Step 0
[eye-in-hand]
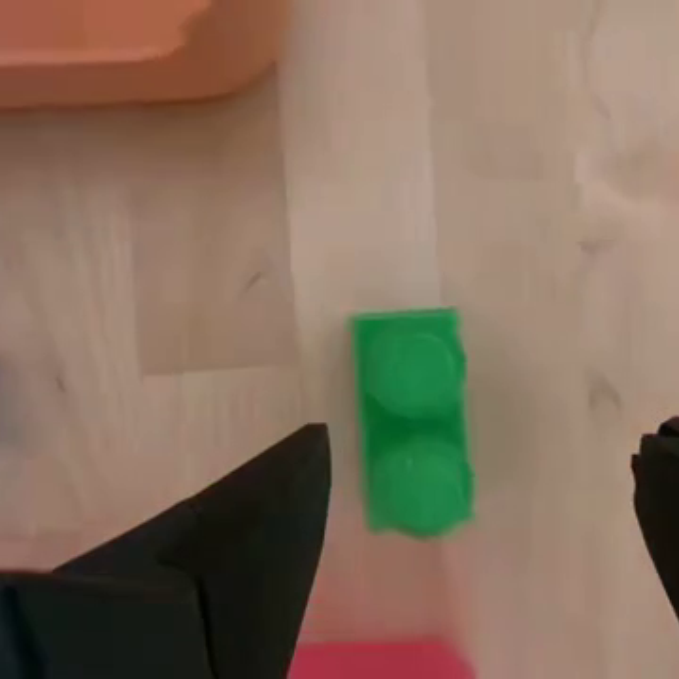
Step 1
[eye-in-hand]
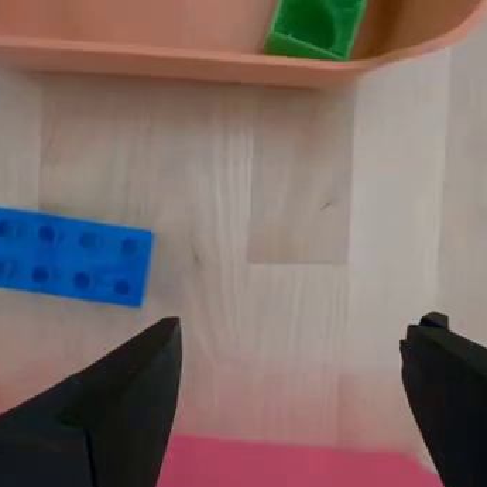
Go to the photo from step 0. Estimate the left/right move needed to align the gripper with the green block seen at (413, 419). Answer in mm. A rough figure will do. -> I'd say 11 millimetres left.
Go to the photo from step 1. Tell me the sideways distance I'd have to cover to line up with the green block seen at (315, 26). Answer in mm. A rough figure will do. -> It comes to 18 millimetres right.
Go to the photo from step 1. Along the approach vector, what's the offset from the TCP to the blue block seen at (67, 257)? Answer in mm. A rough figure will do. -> Something like 71 millimetres.
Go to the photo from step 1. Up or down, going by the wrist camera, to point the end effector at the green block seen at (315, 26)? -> Nudge it up.
